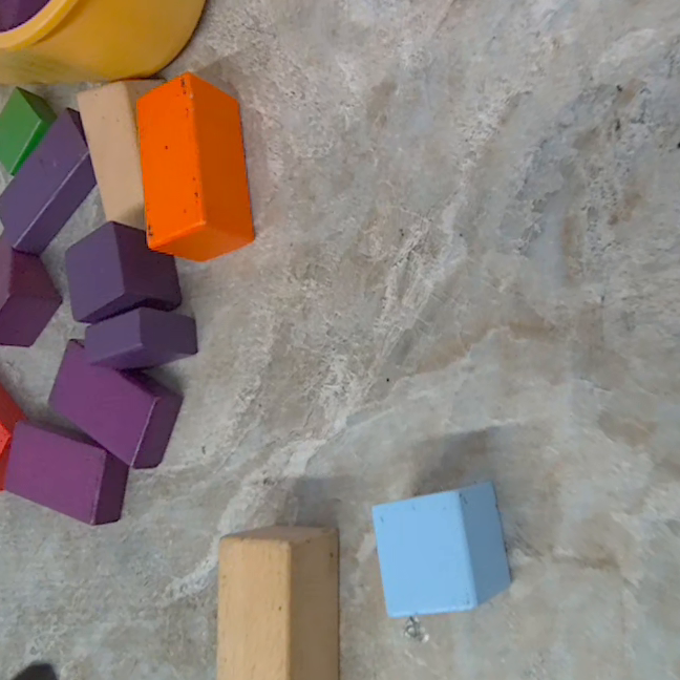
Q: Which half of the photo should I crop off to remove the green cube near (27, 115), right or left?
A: left
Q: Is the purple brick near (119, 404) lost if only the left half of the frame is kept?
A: no
